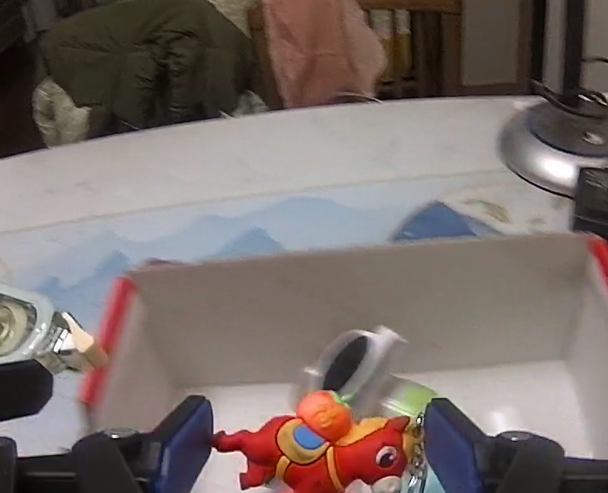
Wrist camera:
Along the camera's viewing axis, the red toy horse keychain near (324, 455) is 13.5 centimetres out.
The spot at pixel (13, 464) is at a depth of 8.1 centimetres.
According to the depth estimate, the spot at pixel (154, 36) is 128.7 centimetres from the camera.
